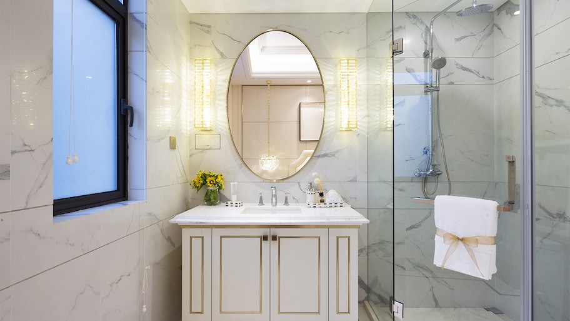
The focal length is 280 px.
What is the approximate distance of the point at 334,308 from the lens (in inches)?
70.3

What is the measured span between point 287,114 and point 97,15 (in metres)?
1.38

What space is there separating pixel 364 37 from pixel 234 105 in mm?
1235

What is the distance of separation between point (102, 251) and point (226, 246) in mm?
704

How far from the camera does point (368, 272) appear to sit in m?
2.29

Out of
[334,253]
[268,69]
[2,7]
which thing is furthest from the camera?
[268,69]

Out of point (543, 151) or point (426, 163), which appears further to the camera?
point (426, 163)

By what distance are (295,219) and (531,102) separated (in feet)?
4.32

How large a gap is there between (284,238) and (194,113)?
1.29 m

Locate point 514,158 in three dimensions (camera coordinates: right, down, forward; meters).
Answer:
(1.06, -0.01, 1.30)

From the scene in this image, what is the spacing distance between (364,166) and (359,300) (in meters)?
1.10

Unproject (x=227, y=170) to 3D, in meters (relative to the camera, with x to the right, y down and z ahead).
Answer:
(-0.49, 0.08, 2.38)

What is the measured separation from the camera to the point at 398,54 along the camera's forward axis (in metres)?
1.71

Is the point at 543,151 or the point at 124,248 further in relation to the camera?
the point at 124,248

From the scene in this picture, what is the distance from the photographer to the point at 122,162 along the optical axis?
1.64m

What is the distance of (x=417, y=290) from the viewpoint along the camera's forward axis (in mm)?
1587

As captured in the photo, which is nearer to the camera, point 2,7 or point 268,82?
point 2,7

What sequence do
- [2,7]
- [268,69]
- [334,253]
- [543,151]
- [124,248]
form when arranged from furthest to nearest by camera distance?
[268,69]
[334,253]
[124,248]
[543,151]
[2,7]

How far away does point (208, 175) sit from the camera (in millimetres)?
2268

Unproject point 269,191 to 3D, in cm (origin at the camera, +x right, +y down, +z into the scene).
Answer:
(-13, 26, 237)

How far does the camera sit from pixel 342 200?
2275 millimetres

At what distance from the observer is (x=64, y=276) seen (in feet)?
3.50

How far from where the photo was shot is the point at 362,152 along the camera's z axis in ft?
7.80
